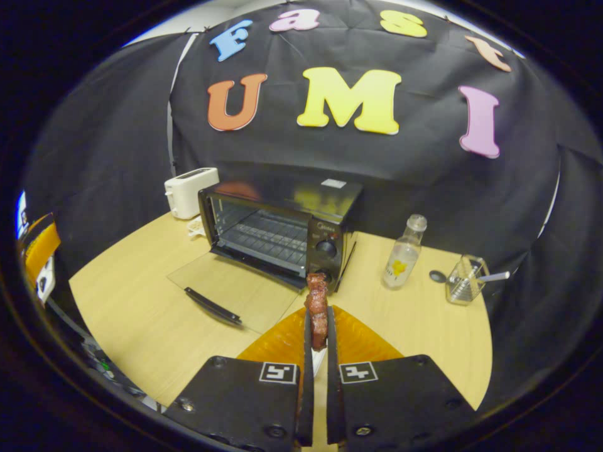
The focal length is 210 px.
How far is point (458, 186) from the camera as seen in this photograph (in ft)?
1.649

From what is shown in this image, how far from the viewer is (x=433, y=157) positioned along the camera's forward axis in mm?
501

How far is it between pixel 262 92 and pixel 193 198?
0.523 metres

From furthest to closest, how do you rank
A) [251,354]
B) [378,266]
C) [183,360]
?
[378,266] → [183,360] → [251,354]

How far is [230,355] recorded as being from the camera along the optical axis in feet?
0.844

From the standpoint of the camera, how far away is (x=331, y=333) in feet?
0.330

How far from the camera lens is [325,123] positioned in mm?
582

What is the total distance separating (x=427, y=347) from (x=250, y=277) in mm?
421

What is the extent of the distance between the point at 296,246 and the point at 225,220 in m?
0.203

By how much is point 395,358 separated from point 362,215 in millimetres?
648

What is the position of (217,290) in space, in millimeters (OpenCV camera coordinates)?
(-188, 159, 397)

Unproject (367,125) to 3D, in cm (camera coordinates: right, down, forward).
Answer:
(20.2, -36.1, 53.6)

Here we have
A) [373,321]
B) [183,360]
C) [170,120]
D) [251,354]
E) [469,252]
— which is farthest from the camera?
[170,120]

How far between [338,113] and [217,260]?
62.1cm

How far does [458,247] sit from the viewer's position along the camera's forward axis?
23.14 inches

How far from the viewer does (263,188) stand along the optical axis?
45.0cm

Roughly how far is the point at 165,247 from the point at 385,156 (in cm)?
78.2

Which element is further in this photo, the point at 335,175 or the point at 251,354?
the point at 335,175

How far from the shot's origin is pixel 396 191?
60.1 cm

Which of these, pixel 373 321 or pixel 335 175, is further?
pixel 335 175

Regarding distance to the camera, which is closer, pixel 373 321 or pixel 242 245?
pixel 373 321

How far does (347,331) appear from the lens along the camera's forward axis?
10.0 cm

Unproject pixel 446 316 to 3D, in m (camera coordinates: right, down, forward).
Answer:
(0.320, 0.229, 0.316)
